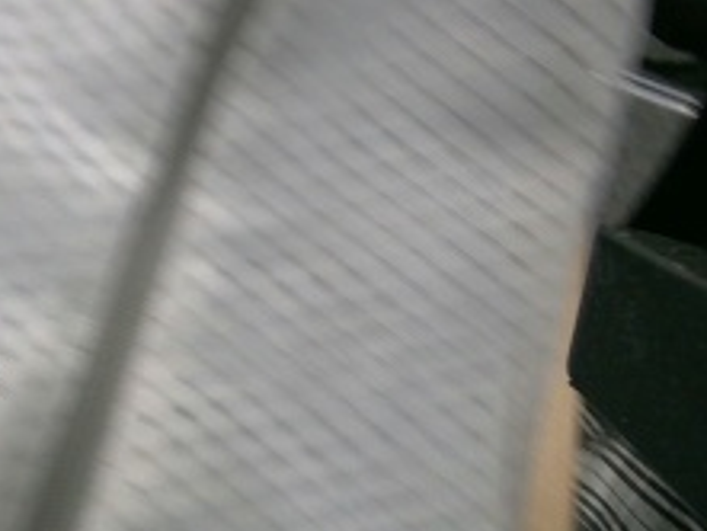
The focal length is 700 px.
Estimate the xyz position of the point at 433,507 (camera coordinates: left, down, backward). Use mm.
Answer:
(-17, 53, -157)

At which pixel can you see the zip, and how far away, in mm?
[116,305], 152 mm

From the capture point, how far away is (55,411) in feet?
0.448

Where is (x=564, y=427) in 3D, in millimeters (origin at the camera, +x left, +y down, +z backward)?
(-50, 39, -179)

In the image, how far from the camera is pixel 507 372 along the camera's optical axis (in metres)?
0.176

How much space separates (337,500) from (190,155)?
9.3 centimetres

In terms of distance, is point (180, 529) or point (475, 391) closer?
point (180, 529)

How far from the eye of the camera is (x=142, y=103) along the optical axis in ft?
0.590

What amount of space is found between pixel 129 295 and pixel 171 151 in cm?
4.3

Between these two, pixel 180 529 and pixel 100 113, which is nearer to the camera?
pixel 180 529

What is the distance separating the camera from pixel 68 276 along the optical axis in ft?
0.493

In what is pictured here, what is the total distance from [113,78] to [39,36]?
2.4 centimetres

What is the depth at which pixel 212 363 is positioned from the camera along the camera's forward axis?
6.07 inches

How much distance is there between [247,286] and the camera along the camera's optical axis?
6.56 inches

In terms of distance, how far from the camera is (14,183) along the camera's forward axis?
0.156 m

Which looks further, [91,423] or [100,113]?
[100,113]

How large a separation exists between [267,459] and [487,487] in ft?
0.169

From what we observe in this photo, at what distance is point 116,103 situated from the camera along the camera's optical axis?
0.177 metres
